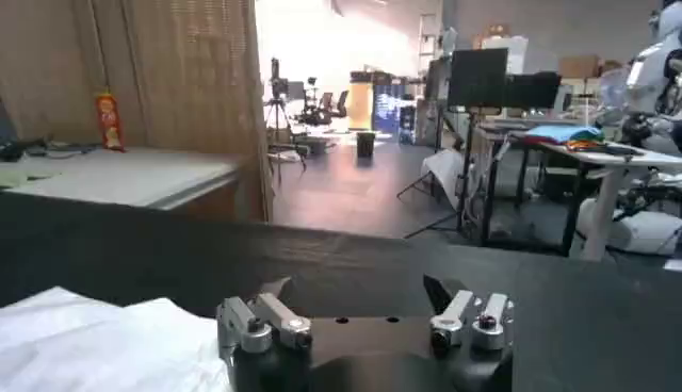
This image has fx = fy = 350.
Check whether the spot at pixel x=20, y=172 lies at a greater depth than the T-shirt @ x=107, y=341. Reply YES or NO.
YES.
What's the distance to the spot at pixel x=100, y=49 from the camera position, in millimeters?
1480
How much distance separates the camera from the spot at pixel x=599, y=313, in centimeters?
39.7
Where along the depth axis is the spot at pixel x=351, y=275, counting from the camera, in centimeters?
47.7
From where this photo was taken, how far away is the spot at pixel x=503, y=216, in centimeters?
321.8
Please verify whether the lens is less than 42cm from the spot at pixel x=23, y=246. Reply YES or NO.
NO.
